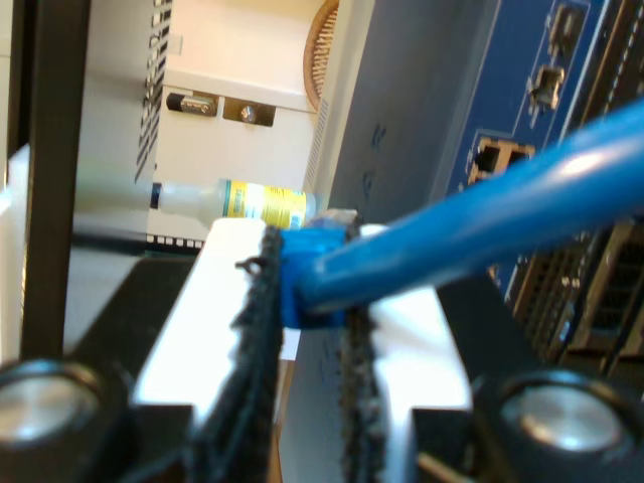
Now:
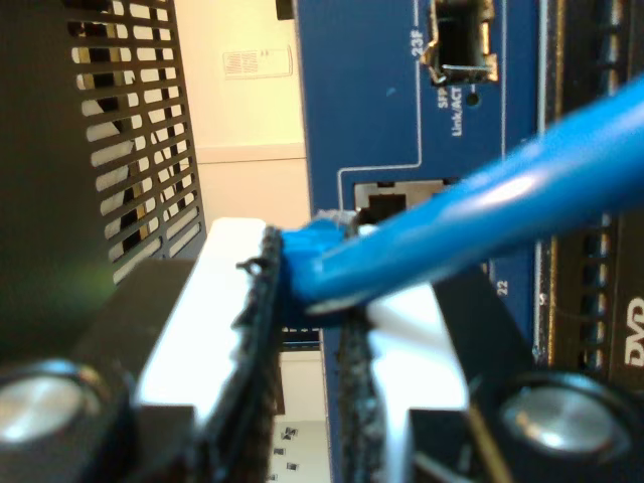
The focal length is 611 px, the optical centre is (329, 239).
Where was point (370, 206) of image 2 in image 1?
[484, 152]
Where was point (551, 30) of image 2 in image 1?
[585, 95]
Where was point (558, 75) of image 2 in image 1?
[584, 115]
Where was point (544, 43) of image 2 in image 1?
[578, 99]
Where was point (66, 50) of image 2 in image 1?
out of view
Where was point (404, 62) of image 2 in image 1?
[519, 91]
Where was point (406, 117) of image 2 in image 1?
[513, 114]
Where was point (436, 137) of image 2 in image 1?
[522, 126]
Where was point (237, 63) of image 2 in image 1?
out of view
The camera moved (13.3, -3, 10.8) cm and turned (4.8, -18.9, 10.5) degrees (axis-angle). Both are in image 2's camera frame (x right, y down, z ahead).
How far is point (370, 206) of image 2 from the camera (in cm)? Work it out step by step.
Match in image 1: (484, 152)
Lens distortion: small
With the camera's turn undone = (484, 152) rotated by (-4.8, 18.9, -10.5) degrees = (705, 144)
Parallax in x = 705 - 370 = 335 px
Pixels from centre = 705 - 329 = 376 px
Depth = (focal length × move right - pixels from centre × move ahead) / parallax = (611 × 13.3 - 376 × 10.8) / 335 = (8126.3 - 4060.8) / 335 = 4065.5 / 335 = 12.1 cm
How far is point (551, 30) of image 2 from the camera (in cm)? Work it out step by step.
Match in image 1: (585, 95)
Lens distortion: small
With the camera's turn undone = (585, 95) rotated by (-4.8, 18.9, -10.5) degrees = (825, 50)
Parallax in x = 825 - 551 = 274 px
Pixels from centre = 825 - 329 = 496 px
Depth = (focal length × move right - pixels from centre × move ahead) / parallax = (611 × 13.3 - 496 × 10.8) / 274 = (8126.3 - 5356.8) / 274 = 2769.5 / 274 = 10.1 cm
